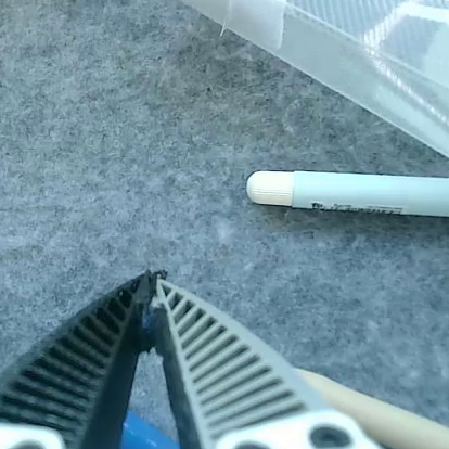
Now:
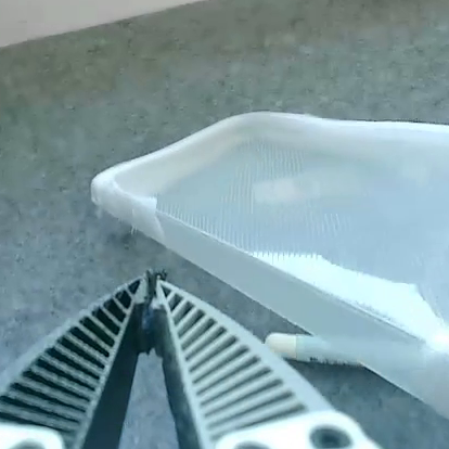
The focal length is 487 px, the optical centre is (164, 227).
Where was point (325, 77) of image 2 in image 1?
out of view
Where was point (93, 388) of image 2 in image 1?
on the gripper
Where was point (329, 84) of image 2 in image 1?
out of view
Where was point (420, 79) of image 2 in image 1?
out of view
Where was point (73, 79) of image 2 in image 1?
out of view
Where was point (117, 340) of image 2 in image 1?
on the gripper
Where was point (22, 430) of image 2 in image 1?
on the gripper
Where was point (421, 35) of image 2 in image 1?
out of view
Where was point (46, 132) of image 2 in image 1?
out of view
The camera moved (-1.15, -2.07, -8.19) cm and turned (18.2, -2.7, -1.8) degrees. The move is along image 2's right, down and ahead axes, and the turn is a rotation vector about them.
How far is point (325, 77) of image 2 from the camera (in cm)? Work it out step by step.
Match in image 1: out of view, so can't triangulate
Depth ≈ 42.2 cm
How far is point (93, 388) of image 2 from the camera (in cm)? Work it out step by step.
Match in image 1: it moves with the camera, so can't triangulate
Depth ≈ 9.4 cm
